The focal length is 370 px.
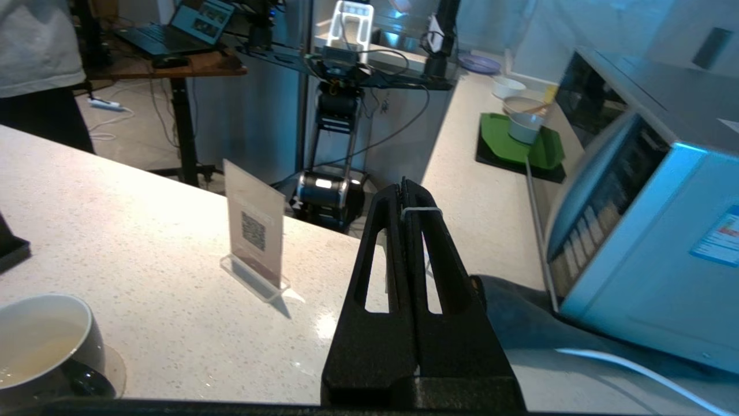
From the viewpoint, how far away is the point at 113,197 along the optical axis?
1.951 ft

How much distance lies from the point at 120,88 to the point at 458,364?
10.814 ft

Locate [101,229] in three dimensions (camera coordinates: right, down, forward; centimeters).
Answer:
(-39.4, 2.9, 53.7)

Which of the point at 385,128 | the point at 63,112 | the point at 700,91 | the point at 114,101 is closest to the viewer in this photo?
the point at 700,91

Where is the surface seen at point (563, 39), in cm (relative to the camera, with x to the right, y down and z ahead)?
(65.1, -58.0, 127.8)

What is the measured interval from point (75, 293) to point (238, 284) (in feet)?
0.620

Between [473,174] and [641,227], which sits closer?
[641,227]

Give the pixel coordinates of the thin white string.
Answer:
[421,208]

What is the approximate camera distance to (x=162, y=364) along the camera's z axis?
39.8 cm

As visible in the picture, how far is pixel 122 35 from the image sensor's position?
4.294 ft

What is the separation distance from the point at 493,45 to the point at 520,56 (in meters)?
0.457

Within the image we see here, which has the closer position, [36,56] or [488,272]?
[488,272]

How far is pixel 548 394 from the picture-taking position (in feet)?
1.395

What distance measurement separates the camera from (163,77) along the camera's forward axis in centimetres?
117.0

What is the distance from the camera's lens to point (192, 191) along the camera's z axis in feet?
2.085

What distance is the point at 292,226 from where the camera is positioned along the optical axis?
0.598m

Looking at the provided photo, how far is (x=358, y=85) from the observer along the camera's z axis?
1.333 metres

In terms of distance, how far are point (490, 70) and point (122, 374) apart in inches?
58.88
